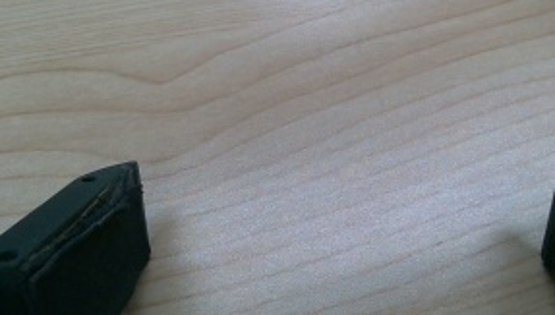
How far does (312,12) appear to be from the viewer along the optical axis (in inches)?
5.14

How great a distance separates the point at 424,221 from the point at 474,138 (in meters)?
0.028

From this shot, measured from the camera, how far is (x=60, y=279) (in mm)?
62

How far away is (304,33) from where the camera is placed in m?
0.127

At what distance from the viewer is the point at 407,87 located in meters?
0.116

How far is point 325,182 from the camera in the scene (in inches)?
4.14

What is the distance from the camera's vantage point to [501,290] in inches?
3.58

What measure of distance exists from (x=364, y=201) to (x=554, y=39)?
0.258ft

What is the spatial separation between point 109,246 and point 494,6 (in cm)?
12.7

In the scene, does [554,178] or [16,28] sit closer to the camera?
[554,178]

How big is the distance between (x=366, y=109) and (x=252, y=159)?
3.4cm

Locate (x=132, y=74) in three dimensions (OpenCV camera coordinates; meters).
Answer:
(-0.041, -0.024, 0.124)

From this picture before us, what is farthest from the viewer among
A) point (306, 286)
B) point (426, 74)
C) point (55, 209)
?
point (426, 74)

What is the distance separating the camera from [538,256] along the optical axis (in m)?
0.094

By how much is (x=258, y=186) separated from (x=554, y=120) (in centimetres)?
8.1

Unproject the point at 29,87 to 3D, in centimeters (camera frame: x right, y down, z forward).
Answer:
(-7.0, -2.0, 12.4)

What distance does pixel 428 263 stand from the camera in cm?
9.5

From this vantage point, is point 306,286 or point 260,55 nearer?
point 306,286

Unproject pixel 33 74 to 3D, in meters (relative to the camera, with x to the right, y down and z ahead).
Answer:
(-0.070, -0.024, 0.126)

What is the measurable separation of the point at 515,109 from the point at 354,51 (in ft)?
0.155

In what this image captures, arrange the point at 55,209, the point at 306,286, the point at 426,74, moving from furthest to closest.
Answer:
the point at 426,74, the point at 306,286, the point at 55,209

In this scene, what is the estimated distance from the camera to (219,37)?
128 millimetres
